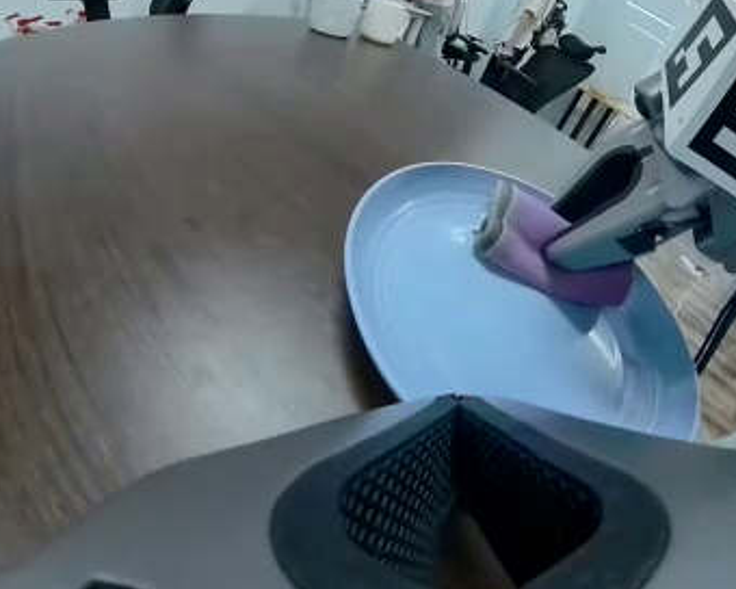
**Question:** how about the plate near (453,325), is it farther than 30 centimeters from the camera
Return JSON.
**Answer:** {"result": false}

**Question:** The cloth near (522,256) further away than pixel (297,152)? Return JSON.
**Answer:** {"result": false}

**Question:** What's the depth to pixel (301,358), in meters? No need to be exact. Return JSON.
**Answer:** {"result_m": 0.16}

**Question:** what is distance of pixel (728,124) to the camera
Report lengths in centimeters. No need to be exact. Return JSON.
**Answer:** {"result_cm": 7}

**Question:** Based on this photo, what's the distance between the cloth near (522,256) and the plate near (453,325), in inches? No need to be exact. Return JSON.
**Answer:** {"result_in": 3}

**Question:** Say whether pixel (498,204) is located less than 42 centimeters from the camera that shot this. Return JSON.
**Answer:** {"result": true}

